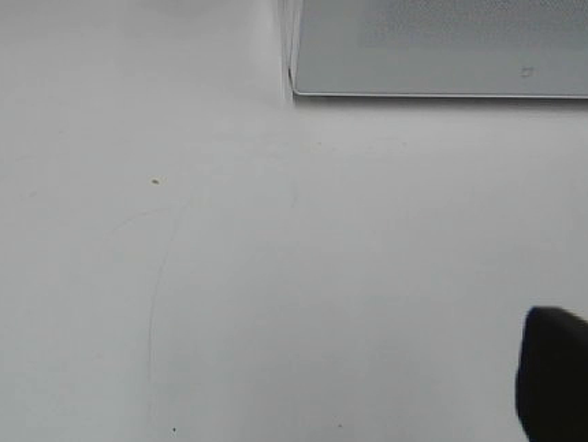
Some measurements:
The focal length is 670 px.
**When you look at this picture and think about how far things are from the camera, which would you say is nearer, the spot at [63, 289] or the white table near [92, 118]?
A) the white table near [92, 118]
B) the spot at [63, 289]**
B

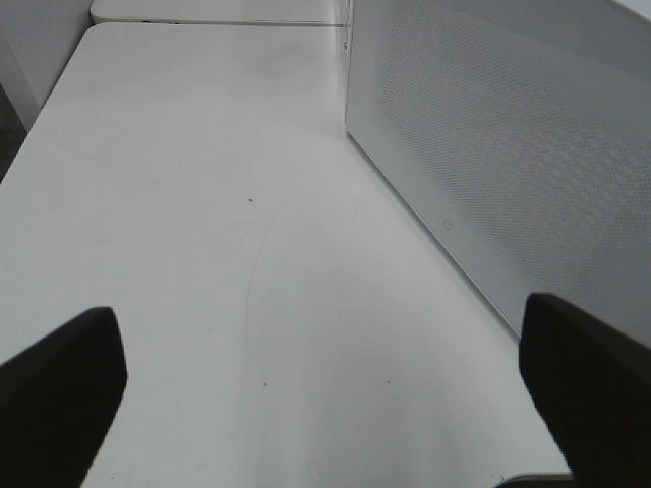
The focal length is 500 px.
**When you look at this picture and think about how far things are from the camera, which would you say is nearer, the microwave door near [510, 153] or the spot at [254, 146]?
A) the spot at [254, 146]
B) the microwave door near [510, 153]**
B

